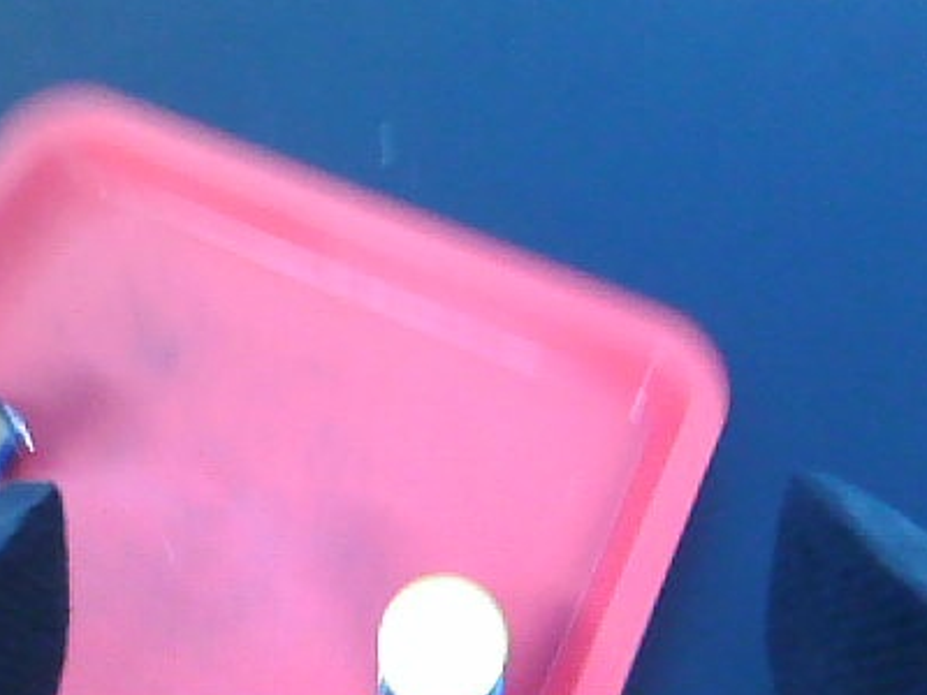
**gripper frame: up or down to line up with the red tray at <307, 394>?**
down

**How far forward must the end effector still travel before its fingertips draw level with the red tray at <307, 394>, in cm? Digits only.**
32.4

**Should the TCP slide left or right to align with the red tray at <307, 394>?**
left

